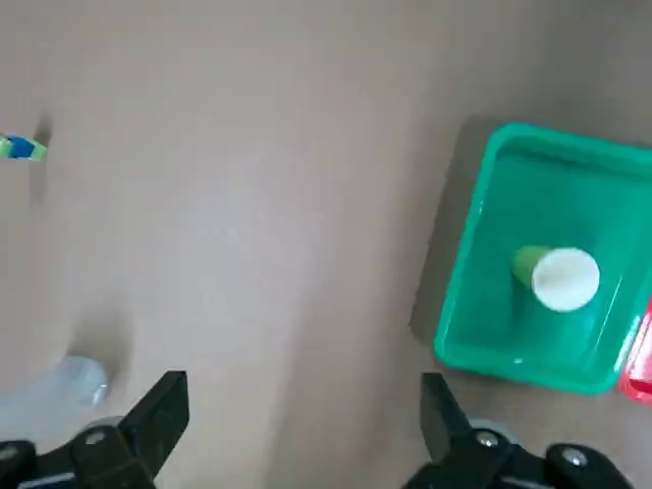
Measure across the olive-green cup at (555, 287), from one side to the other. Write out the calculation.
Physical size ≈ 7.2 cm
Edges: (555, 310), (556, 247)
Size in pixels = √((556 − 555)² + (310 − 247)²) = 63 px
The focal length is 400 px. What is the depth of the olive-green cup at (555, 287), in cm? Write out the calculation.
Distance = focal length × physical size ÷ size in pixels = 400 × 7.2 ÷ 63 = 45.7 cm
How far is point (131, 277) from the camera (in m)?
0.577
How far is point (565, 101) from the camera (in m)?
0.508
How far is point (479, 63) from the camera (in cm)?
50.5
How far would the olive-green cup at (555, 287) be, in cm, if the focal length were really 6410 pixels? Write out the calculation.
Distance = focal length × physical size ÷ size in pixels = 6410 × 7.2 ÷ 63 = 732.6 cm
